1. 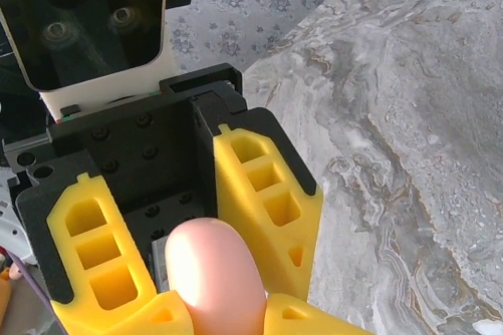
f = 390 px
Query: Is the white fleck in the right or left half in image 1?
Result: right
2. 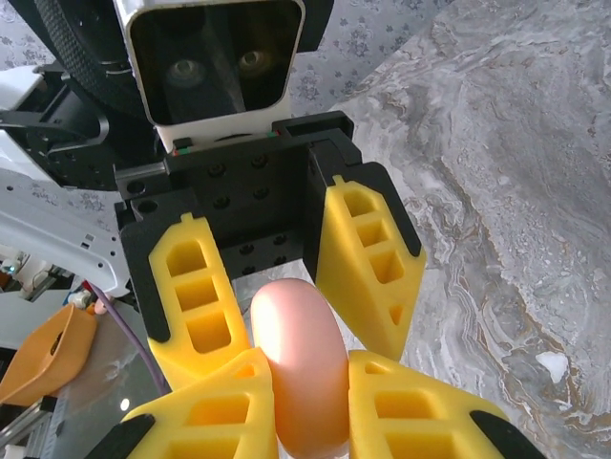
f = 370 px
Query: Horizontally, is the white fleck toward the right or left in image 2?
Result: right
